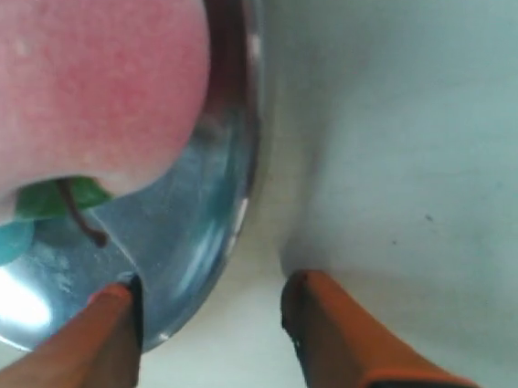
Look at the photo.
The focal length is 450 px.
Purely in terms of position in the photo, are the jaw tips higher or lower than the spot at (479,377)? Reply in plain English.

The jaw tips are higher in the photo.

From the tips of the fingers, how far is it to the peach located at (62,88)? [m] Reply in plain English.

Measured from the fingertips, the peach located at (62,88) is 0.071 m away.

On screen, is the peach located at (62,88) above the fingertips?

Yes.

